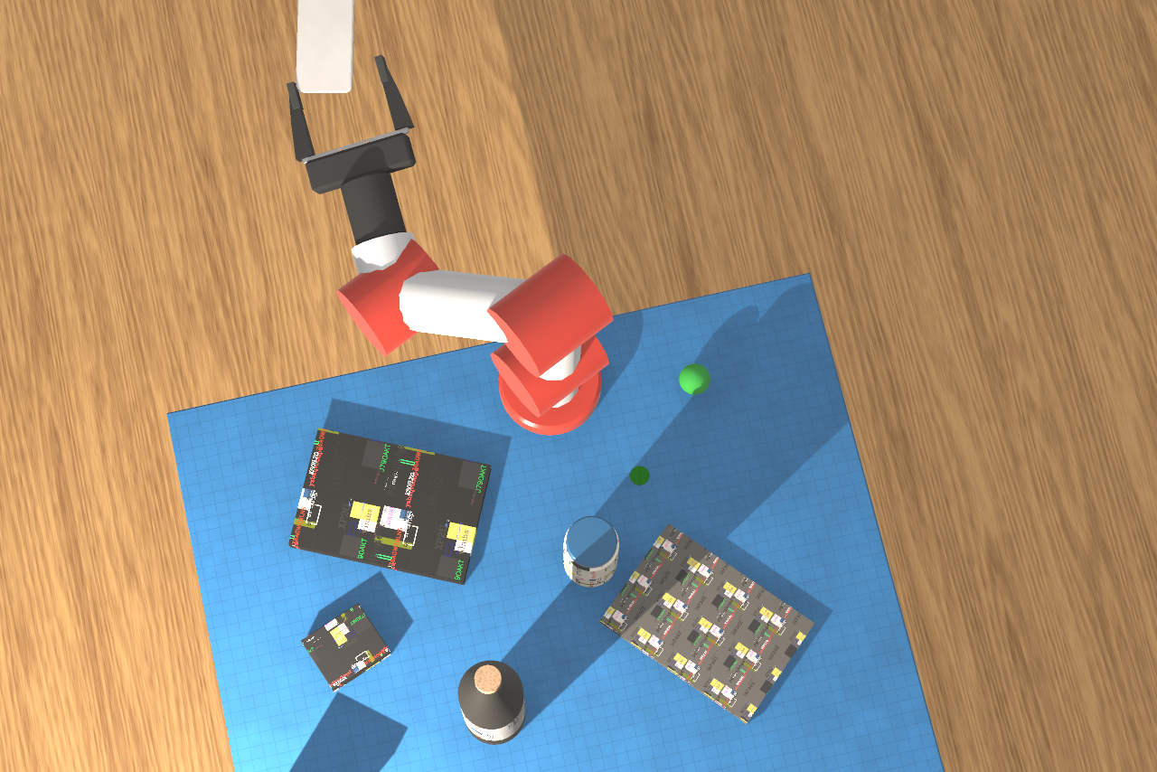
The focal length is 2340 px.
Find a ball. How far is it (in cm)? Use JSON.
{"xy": [694, 379], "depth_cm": 297.4}
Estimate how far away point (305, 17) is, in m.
2.857
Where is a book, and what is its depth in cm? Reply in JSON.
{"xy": [390, 506], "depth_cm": 294.6}
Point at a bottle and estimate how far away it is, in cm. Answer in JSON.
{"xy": [492, 701], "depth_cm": 266.8}
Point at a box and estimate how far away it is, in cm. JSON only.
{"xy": [346, 647], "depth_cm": 289.1}
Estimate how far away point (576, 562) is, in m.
2.829
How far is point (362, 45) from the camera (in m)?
4.092
